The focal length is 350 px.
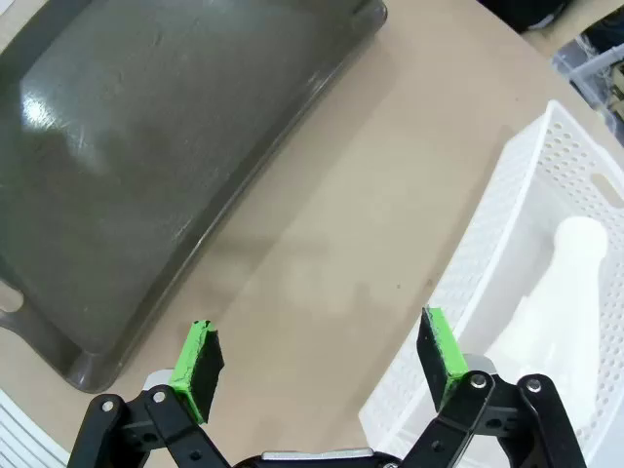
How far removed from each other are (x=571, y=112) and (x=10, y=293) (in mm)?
581

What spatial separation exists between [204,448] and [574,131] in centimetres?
30.9

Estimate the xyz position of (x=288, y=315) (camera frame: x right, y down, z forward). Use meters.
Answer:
(-0.017, 0.051, 0.243)

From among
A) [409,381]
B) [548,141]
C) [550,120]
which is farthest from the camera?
[548,141]

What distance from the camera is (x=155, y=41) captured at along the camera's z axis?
0.245 metres

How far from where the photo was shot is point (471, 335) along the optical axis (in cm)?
26.1

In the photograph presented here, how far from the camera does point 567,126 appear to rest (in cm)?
21.9

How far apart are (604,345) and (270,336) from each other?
318 millimetres

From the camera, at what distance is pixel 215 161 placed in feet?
0.802

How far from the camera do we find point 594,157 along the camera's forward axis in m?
0.224

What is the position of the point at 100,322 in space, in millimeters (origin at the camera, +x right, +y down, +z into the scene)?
(-155, 59, 223)

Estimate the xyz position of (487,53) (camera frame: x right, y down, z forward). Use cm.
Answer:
(17.7, -19.2, 29.2)

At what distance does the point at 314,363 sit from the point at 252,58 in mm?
239

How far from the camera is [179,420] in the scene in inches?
3.13

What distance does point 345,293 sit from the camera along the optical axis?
0.820 ft

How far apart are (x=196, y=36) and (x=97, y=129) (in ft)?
0.366

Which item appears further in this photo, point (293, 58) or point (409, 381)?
point (293, 58)

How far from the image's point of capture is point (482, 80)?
0.941 feet

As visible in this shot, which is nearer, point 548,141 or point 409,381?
point 409,381

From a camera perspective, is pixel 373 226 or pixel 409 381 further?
pixel 373 226

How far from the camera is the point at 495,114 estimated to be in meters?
0.285

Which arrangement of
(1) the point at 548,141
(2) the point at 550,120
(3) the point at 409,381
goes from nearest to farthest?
(3) the point at 409,381
(2) the point at 550,120
(1) the point at 548,141

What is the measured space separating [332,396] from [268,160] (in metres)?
0.179
